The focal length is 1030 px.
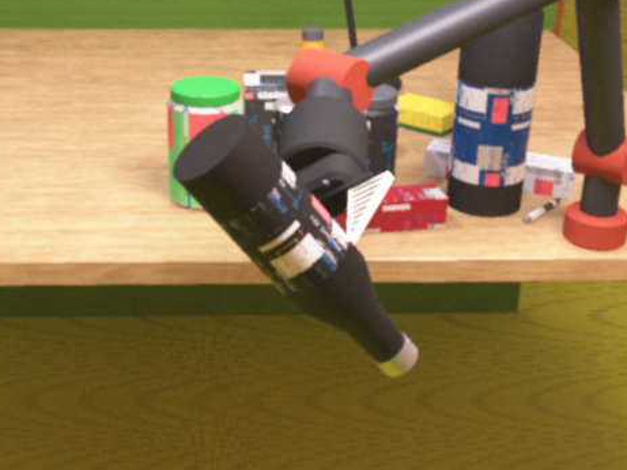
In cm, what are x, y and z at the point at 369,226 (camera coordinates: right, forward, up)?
(6.2, 115.8, 1.0)

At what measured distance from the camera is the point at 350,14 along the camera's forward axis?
5.317ft

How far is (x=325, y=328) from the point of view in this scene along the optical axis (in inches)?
88.62

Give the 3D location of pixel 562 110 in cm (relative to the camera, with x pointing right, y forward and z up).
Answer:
(37.9, 159.7, 19.0)

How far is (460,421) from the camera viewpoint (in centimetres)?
195.6

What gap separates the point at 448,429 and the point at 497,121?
2.975 feet

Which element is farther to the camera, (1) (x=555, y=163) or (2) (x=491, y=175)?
(1) (x=555, y=163)

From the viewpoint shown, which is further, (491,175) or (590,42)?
(491,175)

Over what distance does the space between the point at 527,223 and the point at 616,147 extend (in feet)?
0.484

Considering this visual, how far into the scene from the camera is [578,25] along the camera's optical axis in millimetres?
1002

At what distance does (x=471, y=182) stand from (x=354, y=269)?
53.0cm

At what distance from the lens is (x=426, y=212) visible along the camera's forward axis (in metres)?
1.168

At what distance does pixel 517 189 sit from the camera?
1.216m

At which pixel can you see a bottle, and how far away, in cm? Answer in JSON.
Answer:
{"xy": [495, 106], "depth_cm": 115.9}

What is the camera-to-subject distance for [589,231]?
1133 mm

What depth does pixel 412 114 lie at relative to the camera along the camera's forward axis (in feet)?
4.857

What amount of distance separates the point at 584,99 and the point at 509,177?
0.158 meters

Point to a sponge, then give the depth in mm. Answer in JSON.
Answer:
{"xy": [426, 114], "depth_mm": 1467}
